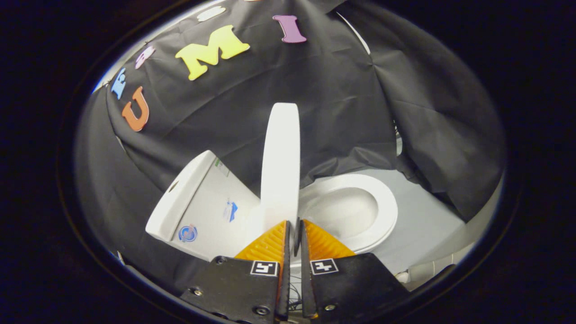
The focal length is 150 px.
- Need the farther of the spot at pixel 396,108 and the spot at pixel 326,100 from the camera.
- I'd go with the spot at pixel 326,100.
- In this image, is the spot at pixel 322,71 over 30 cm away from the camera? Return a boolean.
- True
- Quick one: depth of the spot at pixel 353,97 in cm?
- 79.7 cm from the camera.
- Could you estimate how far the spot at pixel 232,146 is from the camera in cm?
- It's 91.0 cm away.
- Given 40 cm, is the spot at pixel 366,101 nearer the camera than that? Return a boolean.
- False
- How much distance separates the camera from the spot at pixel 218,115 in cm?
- 75.2 cm or so.
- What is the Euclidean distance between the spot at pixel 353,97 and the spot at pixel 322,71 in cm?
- 28.0 cm or so.
